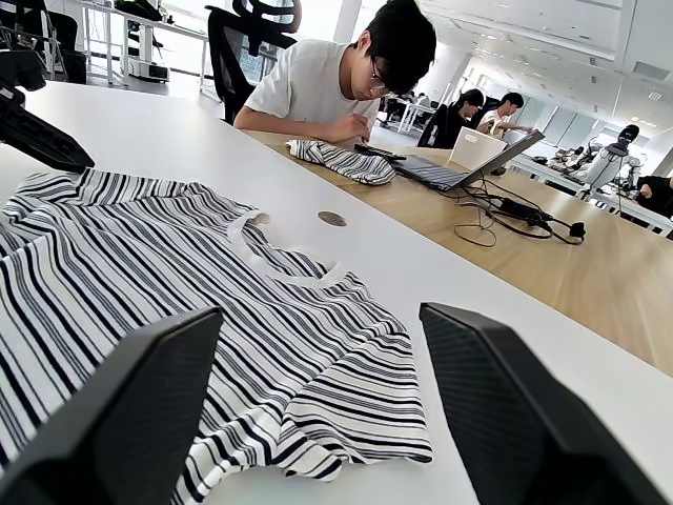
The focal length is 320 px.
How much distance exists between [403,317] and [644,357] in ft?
1.107

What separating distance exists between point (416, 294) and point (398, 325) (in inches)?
3.03

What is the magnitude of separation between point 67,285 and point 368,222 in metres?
0.364

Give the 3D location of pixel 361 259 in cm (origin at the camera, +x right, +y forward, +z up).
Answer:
(3.2, 38.6, 1.8)

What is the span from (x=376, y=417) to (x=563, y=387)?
16.4cm

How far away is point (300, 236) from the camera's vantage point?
1.289 ft

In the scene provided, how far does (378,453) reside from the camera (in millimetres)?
187

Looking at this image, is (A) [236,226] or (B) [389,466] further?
(A) [236,226]

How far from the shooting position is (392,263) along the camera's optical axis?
0.397m

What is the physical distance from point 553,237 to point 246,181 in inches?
25.81

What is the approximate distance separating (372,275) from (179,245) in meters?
0.200

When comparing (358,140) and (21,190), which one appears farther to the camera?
(358,140)

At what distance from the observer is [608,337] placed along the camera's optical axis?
16.12 inches

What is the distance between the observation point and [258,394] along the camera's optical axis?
0.648ft

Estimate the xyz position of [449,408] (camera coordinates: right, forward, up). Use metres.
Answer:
(0.030, 0.084, -0.035)

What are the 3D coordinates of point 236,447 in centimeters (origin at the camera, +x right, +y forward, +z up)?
(-5.2, 16.8, -9.1)

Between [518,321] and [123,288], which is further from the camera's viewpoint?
[518,321]

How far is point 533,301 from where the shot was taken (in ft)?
1.325

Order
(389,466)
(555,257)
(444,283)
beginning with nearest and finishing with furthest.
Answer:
1. (389,466)
2. (444,283)
3. (555,257)

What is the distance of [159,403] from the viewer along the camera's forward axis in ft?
0.220

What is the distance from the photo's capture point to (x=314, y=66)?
86.3 centimetres

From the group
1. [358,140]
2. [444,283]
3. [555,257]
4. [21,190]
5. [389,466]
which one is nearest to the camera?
[389,466]

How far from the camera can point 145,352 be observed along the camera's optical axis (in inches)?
2.55
